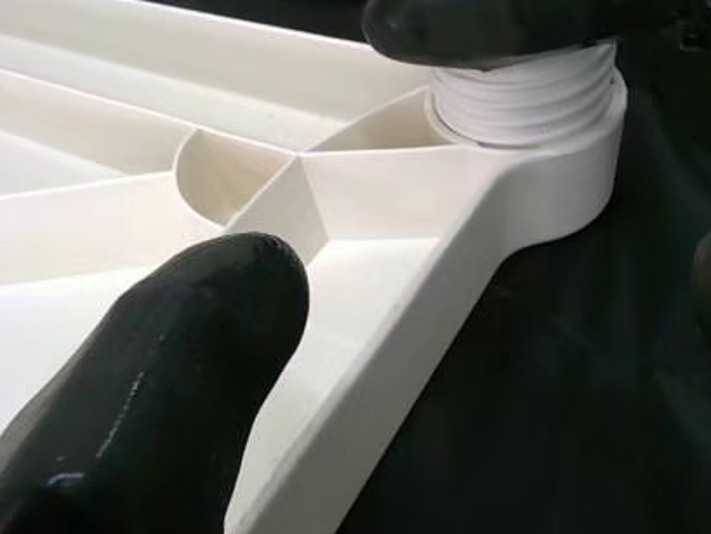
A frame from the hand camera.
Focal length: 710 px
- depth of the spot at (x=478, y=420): 6.4 inches
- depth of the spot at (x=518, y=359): 6.7 inches
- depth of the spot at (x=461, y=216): 6.3 inches
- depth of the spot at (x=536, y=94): 6.1 inches
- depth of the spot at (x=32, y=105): 9.9 inches
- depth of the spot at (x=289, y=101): 9.1 inches
